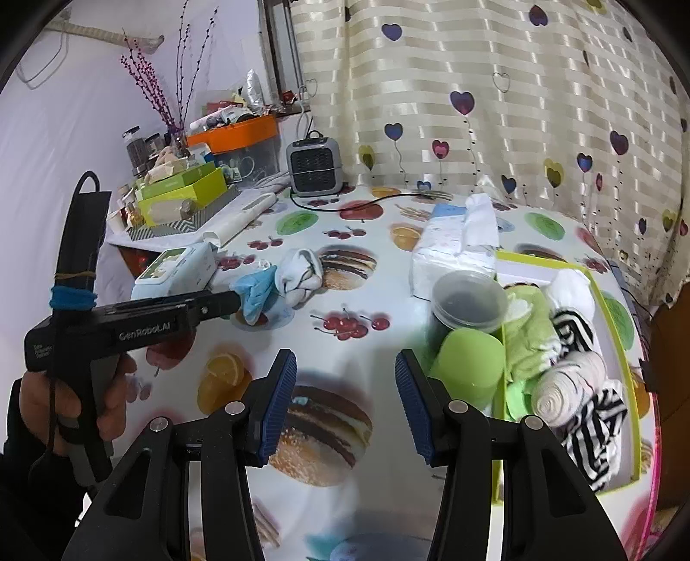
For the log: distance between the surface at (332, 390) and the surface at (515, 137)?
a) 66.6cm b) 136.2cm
a) 66.6cm
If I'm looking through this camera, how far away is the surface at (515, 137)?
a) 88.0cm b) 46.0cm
b) 46.0cm
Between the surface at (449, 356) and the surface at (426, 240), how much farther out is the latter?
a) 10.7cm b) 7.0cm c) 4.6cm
a) 10.7cm
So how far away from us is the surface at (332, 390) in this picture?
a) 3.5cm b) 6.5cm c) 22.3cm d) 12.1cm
c) 22.3cm
